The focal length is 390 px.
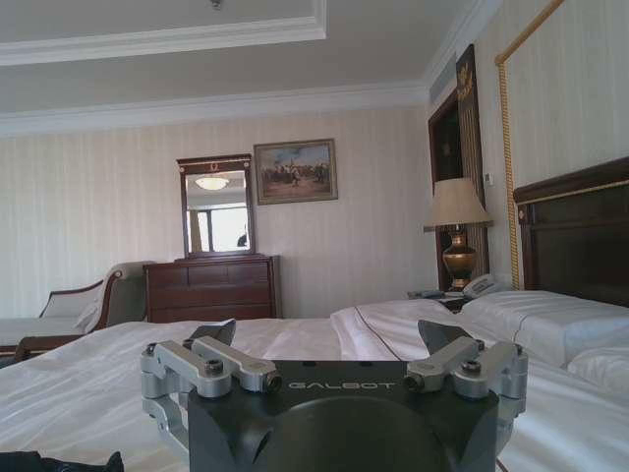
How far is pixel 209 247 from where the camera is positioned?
377.5cm

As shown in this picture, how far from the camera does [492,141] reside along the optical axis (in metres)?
2.366

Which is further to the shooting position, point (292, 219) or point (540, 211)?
point (292, 219)

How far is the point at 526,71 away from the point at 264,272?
2.317 metres

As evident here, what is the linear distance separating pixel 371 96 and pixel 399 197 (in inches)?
40.23

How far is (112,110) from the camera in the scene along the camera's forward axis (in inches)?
150.29

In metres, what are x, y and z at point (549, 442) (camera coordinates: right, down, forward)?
(0.292, 0.248, 0.466)

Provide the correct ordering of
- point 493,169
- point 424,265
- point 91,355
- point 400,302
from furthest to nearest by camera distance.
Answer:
1. point 424,265
2. point 493,169
3. point 400,302
4. point 91,355

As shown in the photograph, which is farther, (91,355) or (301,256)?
(301,256)

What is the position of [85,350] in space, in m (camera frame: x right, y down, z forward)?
(-0.850, 0.423, 1.447)

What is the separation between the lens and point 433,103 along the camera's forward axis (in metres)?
3.522

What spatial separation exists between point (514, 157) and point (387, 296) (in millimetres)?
1933

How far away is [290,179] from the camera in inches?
148.38

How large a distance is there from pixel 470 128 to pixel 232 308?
2.328m

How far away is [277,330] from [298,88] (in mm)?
2813

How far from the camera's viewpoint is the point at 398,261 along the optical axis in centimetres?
373.2

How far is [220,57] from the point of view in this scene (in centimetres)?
300.4

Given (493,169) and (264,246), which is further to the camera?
(264,246)

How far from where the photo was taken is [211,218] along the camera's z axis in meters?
3.774

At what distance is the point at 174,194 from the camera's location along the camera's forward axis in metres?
3.809

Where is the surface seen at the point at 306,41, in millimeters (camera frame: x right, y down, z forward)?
(-32, -1471, 2855)

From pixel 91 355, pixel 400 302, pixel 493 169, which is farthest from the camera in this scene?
pixel 493 169

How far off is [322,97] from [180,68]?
1.349 meters
